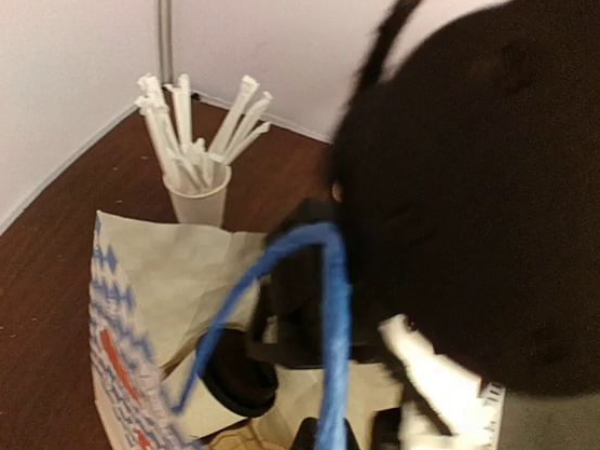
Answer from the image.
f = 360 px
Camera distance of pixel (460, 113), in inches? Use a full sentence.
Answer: The camera is separated from pixel (460, 113) by 1.8 in.
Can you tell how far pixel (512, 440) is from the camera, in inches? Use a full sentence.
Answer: Pixel (512, 440) has a depth from the camera of 14.9 in.
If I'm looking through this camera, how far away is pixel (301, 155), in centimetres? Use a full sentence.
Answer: From where the picture was taken, pixel (301, 155) is about 69.4 cm away.
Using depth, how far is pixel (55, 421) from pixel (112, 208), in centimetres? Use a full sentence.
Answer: From pixel (55, 421) to pixel (112, 208) it is 34.1 cm.
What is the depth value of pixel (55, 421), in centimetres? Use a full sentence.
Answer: The range from the camera to pixel (55, 421) is 32.9 cm.
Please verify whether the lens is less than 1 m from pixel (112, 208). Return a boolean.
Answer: true
